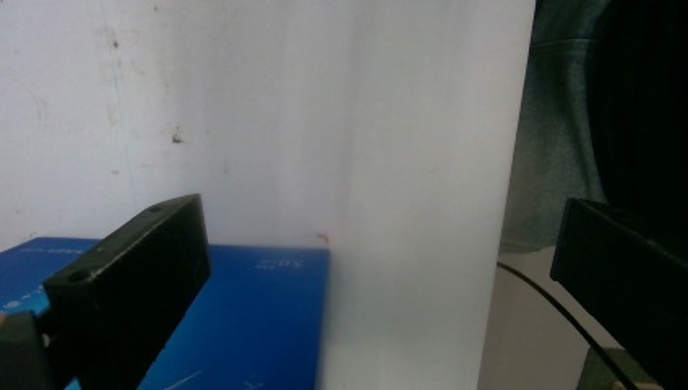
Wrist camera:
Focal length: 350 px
depth check: the box at pixel (244, 317) vs point (106, 75), which is farther -> point (106, 75)
depth check: point (68, 23) vs point (476, 324), which is farther -> point (476, 324)
depth check: point (344, 127) vs point (576, 65), which is farther -> point (576, 65)
Is the separation between point (275, 182) and the camera under 40 centimetres? Write 1 for yes and 0 for no. -> 1
Distance of point (224, 82) from the lens, in centimetres? -> 25.6
